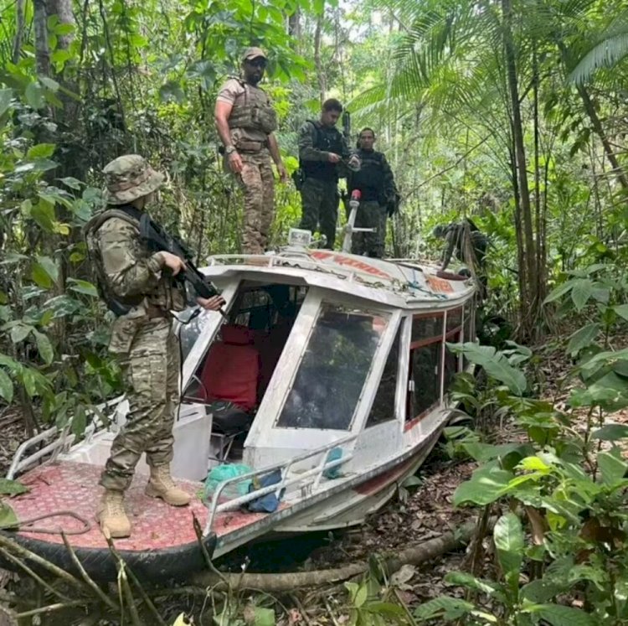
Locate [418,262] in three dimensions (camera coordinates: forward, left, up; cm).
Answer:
(859, -138, 67)

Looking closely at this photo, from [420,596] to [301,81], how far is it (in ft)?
19.5

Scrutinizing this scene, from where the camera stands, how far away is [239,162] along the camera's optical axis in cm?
626

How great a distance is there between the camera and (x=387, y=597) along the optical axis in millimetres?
3268

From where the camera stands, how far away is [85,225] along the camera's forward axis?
3660 millimetres

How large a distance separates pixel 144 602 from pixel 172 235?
1989 mm

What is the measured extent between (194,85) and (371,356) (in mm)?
5293

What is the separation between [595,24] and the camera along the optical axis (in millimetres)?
6789

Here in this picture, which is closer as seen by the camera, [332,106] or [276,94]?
[332,106]

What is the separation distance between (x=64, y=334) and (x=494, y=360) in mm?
4241

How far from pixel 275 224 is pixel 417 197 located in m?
4.47

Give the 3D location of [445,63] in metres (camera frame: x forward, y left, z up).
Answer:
(8.17, -1.67, 3.15)

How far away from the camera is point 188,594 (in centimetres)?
341

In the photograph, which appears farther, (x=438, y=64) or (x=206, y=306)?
(x=438, y=64)

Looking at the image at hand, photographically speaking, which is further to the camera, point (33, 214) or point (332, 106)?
point (332, 106)

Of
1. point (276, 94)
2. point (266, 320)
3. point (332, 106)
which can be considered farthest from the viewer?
point (276, 94)

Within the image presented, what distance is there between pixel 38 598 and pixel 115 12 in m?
5.52

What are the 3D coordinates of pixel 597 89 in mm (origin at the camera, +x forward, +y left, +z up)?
(7418, -3249, 2563)

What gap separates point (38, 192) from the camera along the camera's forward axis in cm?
351

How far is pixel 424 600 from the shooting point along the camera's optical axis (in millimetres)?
3834

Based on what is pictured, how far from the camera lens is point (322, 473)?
3.99 metres

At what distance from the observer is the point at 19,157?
11.8ft

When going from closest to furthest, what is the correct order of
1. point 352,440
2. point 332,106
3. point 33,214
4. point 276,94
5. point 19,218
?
1. point 33,214
2. point 352,440
3. point 19,218
4. point 332,106
5. point 276,94
